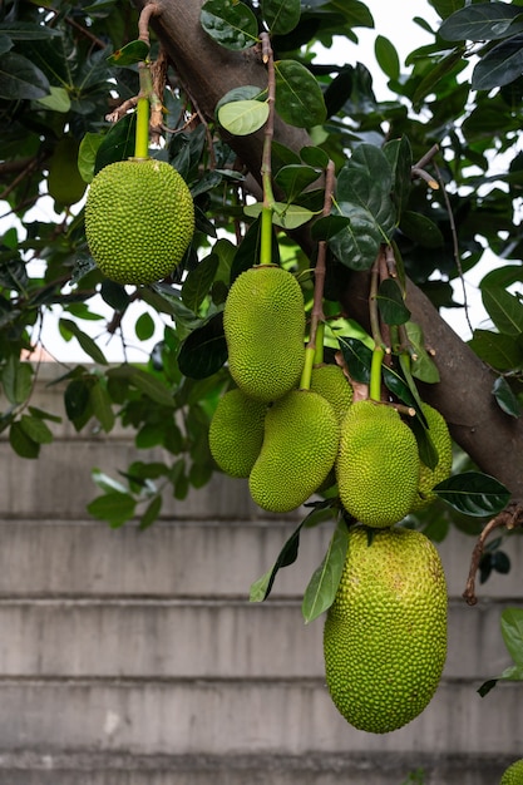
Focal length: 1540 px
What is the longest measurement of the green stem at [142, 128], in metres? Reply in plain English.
0.10 m.

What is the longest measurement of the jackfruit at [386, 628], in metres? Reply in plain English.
0.34 m.

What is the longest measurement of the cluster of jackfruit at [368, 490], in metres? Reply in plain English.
0.79 m.

